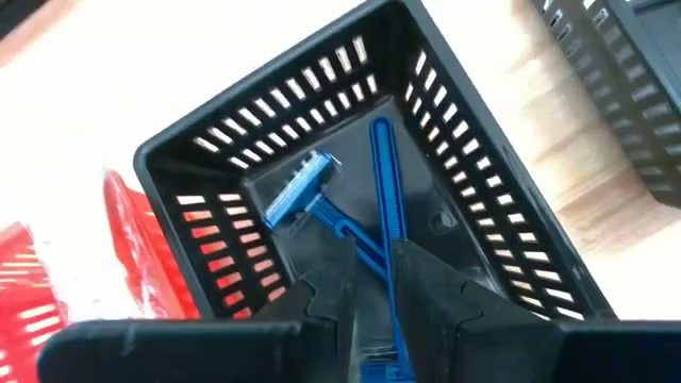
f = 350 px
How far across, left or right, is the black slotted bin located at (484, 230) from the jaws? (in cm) Roughly 4.5cm right for the black slotted bin located at (484, 230).
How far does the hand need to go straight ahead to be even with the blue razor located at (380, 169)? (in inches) About 1.7in.
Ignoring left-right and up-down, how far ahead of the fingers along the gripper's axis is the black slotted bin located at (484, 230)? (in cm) 2.6cm forward.
